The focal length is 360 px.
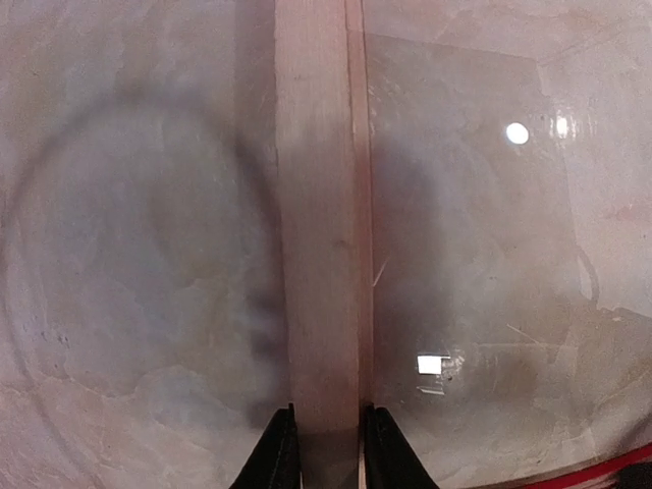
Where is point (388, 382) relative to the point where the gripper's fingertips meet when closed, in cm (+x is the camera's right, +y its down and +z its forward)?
(1.7, -1.0, 0.6)

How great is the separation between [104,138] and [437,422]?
0.447 ft

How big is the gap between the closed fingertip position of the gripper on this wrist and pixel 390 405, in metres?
0.020

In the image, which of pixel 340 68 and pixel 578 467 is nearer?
pixel 340 68

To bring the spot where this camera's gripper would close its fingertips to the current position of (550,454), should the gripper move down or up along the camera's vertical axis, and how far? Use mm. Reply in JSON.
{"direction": "down", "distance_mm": 30}

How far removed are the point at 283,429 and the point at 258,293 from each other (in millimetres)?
37

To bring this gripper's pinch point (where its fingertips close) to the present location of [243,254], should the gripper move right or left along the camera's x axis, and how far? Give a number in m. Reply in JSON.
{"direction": "left", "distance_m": 0.024}

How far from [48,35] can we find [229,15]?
73 mm

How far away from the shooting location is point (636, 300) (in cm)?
9.1

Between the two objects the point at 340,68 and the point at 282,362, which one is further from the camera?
the point at 282,362

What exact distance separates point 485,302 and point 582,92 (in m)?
0.069

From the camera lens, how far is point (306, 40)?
7.5 centimetres

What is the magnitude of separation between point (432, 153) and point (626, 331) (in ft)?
0.310

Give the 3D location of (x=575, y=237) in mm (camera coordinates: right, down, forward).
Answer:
(73, -2, 89)

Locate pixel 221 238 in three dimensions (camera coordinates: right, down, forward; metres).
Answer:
(-0.029, -0.002, 0.095)

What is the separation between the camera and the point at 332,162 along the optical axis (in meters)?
0.081

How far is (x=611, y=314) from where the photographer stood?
0.092 metres

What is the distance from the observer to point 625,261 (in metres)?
0.089

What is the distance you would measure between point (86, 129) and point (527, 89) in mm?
131

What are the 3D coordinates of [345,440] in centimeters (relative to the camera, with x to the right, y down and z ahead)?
(0.5, 5.1, 8.5)

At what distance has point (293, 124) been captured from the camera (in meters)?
0.078

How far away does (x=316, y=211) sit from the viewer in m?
0.083

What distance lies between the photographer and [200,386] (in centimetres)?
10.4

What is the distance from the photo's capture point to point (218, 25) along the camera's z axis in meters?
0.084
